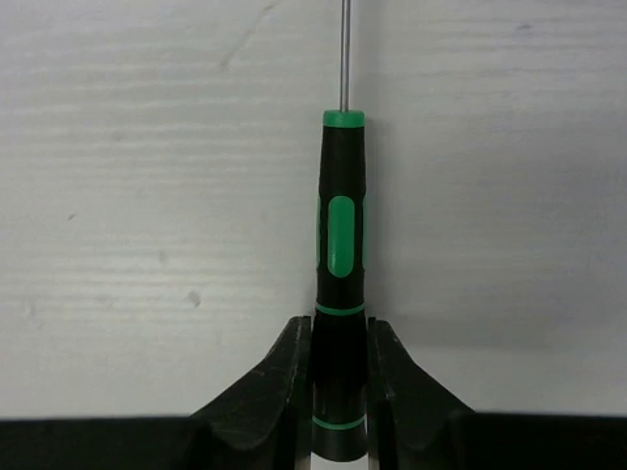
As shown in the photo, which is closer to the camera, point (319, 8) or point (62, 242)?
point (319, 8)

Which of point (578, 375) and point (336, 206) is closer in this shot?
point (336, 206)

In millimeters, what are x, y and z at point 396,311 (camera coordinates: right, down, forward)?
(25, 23, 152)

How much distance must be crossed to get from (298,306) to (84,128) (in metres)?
0.077

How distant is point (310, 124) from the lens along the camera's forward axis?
13.7 cm

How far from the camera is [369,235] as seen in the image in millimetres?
145

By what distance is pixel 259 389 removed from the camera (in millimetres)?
91

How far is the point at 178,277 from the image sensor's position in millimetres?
154

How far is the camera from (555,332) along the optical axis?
15.0cm

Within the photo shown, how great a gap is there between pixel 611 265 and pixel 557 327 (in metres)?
0.024

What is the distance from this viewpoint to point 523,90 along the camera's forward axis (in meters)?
0.130

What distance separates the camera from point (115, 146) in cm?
14.3

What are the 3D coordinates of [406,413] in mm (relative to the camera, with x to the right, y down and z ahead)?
(14, 27, 77)

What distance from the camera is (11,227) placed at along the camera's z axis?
153 millimetres

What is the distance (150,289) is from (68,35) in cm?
7.1

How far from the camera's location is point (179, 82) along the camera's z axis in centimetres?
13.6

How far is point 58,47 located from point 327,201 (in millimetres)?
80

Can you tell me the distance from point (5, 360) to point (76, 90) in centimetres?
9.2

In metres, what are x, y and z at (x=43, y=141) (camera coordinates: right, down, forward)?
(-0.073, -0.025, 0.144)

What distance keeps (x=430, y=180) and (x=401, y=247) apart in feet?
0.067
